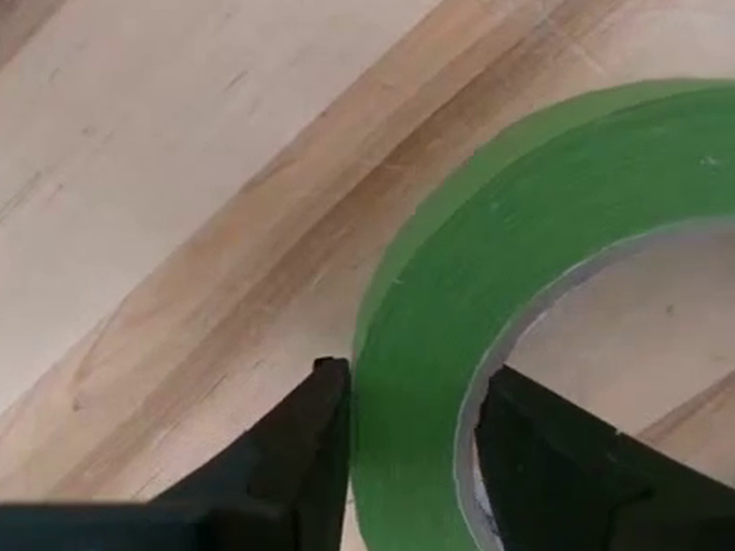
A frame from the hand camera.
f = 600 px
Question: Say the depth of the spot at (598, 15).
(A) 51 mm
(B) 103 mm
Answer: (B)

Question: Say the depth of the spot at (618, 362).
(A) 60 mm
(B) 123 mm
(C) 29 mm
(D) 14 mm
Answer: (B)

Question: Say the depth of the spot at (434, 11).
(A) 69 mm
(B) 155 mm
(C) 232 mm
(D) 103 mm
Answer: (D)

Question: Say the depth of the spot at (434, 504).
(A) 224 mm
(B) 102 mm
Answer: (B)

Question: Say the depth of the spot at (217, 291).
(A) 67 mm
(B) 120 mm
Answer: (B)

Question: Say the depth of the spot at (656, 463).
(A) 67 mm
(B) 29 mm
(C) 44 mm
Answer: (A)

